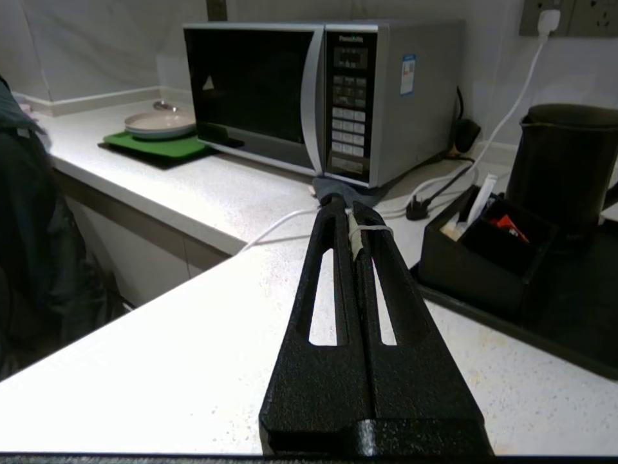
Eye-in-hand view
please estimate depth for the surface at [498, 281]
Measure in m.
0.438 metres
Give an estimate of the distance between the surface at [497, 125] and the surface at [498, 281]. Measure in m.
0.481 metres
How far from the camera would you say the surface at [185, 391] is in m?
0.388 metres
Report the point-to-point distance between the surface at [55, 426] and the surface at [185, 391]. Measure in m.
0.109 metres
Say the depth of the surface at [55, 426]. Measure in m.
0.355 metres
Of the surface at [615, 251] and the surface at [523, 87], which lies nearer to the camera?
the surface at [615, 251]
